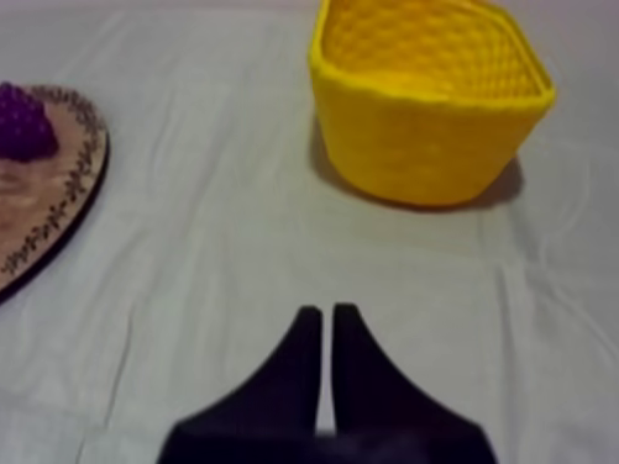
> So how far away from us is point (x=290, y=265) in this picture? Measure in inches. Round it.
Around 13 inches.
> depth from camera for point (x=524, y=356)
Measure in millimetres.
Around 280 millimetres.
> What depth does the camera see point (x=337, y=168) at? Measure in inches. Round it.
Around 15 inches.
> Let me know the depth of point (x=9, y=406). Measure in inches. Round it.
Around 10 inches.
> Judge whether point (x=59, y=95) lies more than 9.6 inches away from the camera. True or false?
True.
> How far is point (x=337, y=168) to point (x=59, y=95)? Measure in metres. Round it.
Around 0.30 metres.
